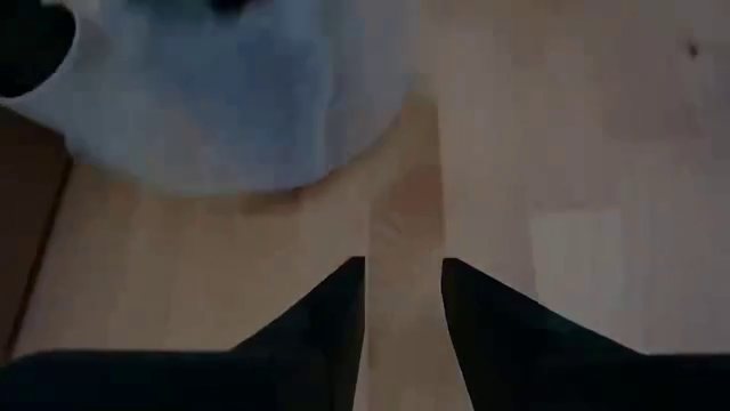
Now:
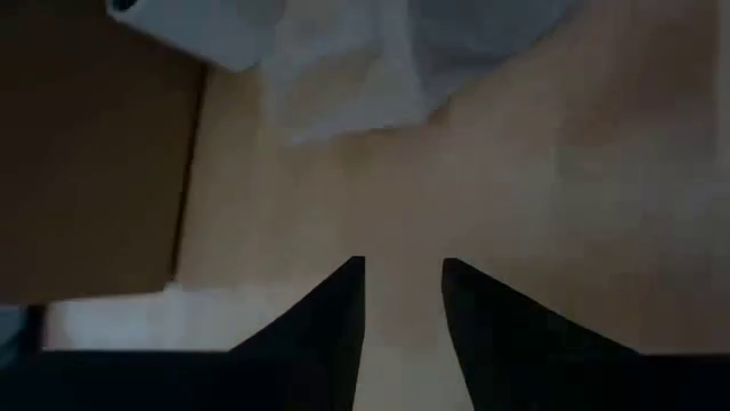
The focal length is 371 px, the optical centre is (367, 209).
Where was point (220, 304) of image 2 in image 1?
hidden
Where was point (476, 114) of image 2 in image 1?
[319, 198]
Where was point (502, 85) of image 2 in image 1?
[335, 179]
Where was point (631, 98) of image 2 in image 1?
[406, 191]
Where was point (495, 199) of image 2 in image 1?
[333, 255]
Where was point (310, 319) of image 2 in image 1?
on the gripper
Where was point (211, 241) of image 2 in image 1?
[71, 313]
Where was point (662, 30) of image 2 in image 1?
[417, 155]
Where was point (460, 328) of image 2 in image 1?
on the gripper
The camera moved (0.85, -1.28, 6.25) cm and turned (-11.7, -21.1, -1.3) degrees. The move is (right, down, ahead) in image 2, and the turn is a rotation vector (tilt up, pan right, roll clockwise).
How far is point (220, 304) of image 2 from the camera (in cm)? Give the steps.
In image 1: hidden, so can't triangulate
Estimated depth ≈ 23.8 cm
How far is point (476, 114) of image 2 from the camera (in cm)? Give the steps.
In image 1: (319, 198)
Lens distortion: small
Corrected for the turn = (319, 198) rotated by (11.7, 21.1, 1.3) degrees = (460, 119)
Shift in x = 460 - 476 = -16 px
Pixels from centre = 460 - 367 = 93 px
Depth = (focal length · move right - pixels from centre · move ahead) / shift = (371 · 0.85 - 93 · 6.25) / (-16) = (315.35 - 581.25) / (-16) = -265.9 / (-16) = 16.6 cm
